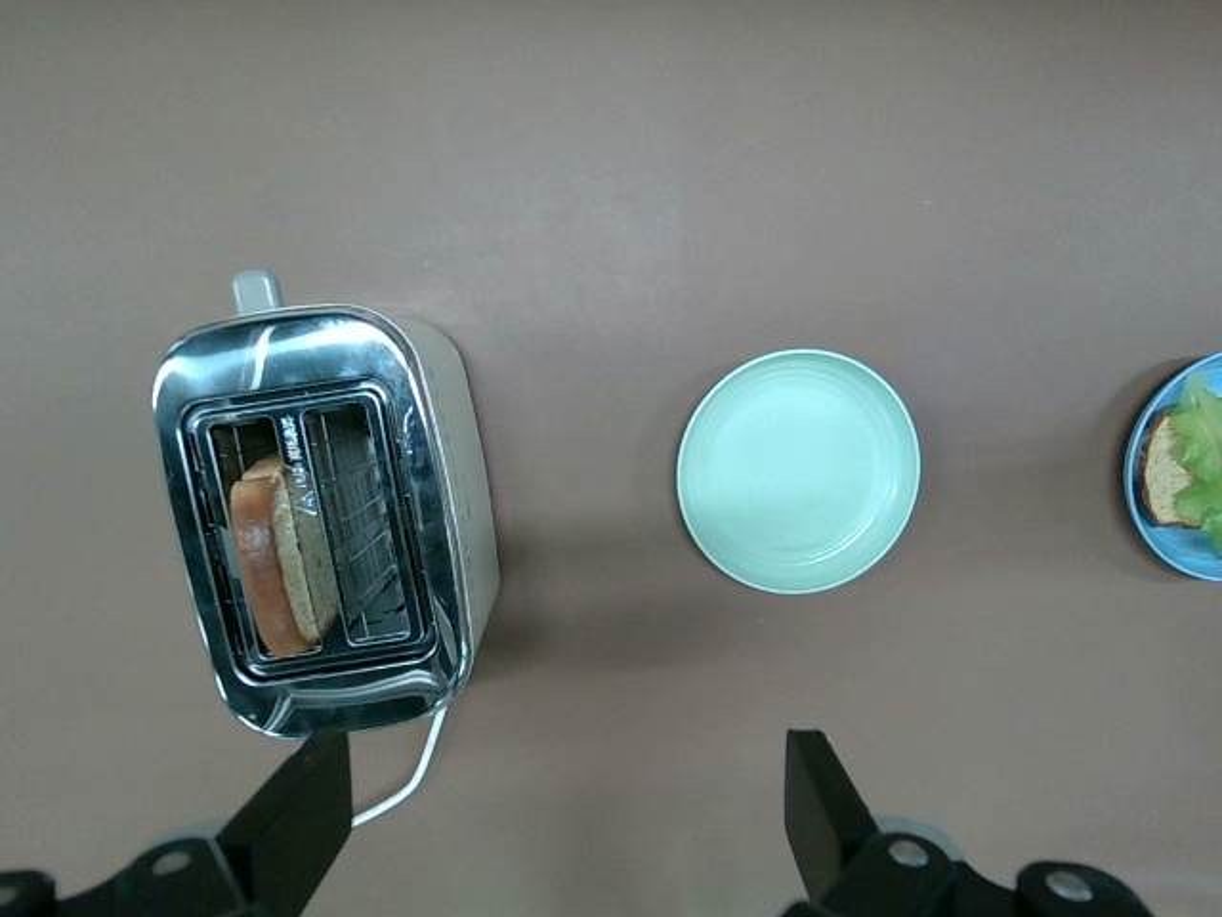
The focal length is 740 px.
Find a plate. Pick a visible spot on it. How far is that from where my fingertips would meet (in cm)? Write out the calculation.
Where the fingertips would meet: pixel (570, 746), depth: about 16.4 cm
Plate: pixel (799, 453), depth: about 60.8 cm
Forward = object depth - fingertip depth = 60.8 - 16.4 = 44.4 cm
Right of the fingertips: about 16.0 cm
Down from the fingertips: about -7.3 cm
Total distance = sqrt(forward^2 + right^2 + down^2) = sqrt(44.4^2 + 16.0^2 + (-7.3)^2) = 47.8 cm
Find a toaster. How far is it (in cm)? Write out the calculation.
Position in the image: (350, 392)
Edges: (292, 308), (376, 727)
Apparent size = sqrt((376 - 292)^2 + (727 - 308)^2) = 427 px
True size: about 24.5 cm
Depth = focal length * true size / apparent size = 740 * 24.5 / 427 = 42.5 cm
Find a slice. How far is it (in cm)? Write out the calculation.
Position in the image: (287, 568)
Edges: (256, 462), (307, 648)
Apparent size = sqrt((307 - 256)^2 + (648 - 462)^2) = 193 px
True size: about 10.5 cm
Depth = focal length * true size / apparent size = 740 * 10.5 / 193 = 40.3 cm
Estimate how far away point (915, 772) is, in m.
0.662
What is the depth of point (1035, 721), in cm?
66.1
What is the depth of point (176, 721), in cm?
61.6
